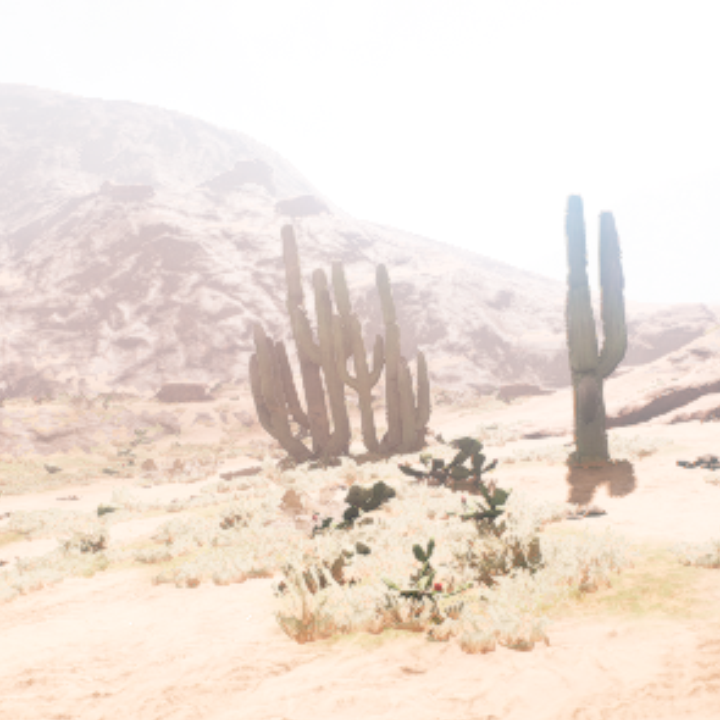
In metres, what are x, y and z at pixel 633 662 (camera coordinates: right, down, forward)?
(1.20, 1.34, 3.28)

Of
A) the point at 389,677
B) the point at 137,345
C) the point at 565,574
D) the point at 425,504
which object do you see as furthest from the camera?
the point at 137,345

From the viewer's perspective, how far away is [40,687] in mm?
4028

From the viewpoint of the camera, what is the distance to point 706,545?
16.2ft

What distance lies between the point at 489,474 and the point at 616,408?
6398 mm

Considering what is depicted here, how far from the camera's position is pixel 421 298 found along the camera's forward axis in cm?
5146

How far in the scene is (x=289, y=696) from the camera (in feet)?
11.2

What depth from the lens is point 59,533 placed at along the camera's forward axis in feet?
32.2

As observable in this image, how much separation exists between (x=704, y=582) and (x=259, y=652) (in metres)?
2.55

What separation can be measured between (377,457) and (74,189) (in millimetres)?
68672

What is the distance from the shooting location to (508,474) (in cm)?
1029

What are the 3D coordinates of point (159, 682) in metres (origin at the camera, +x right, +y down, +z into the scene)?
(-1.04, 1.69, 3.88)

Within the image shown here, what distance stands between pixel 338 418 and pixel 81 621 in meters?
12.6

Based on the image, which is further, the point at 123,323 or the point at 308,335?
the point at 123,323

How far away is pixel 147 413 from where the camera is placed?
102 feet

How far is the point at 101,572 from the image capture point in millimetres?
7396

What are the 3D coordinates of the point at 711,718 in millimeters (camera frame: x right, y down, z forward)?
(1249, 1284, 2642)

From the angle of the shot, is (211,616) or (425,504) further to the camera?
(425,504)

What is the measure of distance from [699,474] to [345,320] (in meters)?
10.2

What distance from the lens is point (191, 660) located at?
4.15 meters

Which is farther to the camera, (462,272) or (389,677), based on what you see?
(462,272)

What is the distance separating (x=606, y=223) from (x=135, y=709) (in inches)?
348

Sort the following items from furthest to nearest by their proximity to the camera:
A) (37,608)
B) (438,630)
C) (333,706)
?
(37,608)
(438,630)
(333,706)
